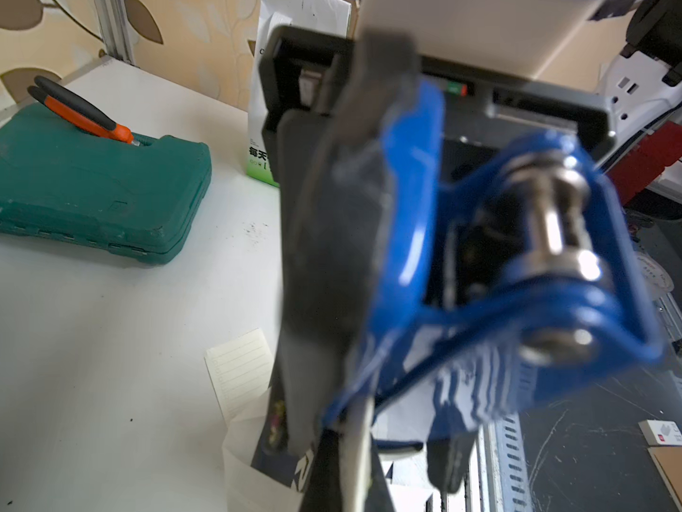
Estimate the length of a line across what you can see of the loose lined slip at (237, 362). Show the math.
Actual size ≈ 7.0 cm
Opposite edges: (228, 341), (253, 400)
Apparent size = √((253 − 228)² + (400 − 341)²) = 64 px
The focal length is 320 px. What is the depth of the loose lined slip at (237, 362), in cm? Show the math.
Distance = focal length × actual size ÷ apparent size = 320 × 7.0 ÷ 64 = 35.0 cm
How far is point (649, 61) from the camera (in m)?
0.309
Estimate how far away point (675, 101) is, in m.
0.307
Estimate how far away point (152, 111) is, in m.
0.578
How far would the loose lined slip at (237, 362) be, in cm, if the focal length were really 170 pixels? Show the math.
Distance = focal length × actual size ÷ apparent size = 170 × 7.0 ÷ 64 = 18.6 cm
